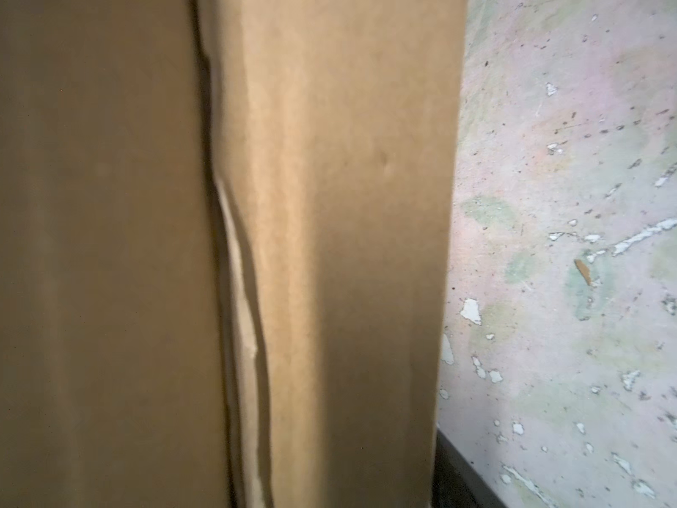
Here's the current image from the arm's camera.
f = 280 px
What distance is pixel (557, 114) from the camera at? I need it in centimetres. 17.0 cm
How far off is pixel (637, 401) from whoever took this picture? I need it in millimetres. 140 mm
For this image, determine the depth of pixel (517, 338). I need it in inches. 7.0 in
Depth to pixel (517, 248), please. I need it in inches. 7.1 in
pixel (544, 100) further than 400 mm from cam no
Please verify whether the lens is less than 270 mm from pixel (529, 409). yes
